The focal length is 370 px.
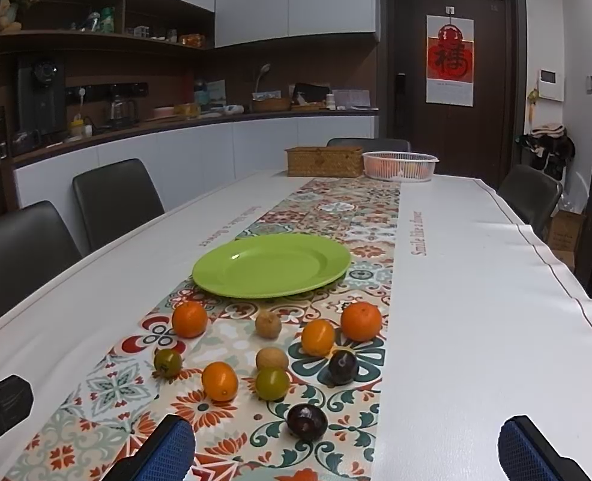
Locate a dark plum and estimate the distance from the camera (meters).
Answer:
(307, 421), 0.234 meters

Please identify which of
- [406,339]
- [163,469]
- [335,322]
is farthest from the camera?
[335,322]

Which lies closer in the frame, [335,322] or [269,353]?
[269,353]

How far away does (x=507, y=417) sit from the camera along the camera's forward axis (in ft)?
0.77

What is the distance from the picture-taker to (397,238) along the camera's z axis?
0.64m

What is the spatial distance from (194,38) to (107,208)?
1.55 m

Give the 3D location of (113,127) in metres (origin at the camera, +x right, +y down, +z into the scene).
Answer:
(-0.958, -0.622, 1.710)

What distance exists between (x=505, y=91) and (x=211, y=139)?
1.99 m

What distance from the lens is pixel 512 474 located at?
0.251 feet

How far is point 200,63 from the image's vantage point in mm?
2481

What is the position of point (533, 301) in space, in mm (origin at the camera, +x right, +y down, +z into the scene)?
(307, 69, 406)

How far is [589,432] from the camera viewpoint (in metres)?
0.20

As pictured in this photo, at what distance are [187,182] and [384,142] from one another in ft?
3.29

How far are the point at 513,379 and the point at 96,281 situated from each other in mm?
608

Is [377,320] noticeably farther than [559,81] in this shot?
No

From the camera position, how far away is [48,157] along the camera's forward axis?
1.03 meters

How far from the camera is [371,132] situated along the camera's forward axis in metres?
2.14

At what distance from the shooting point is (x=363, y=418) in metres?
0.26
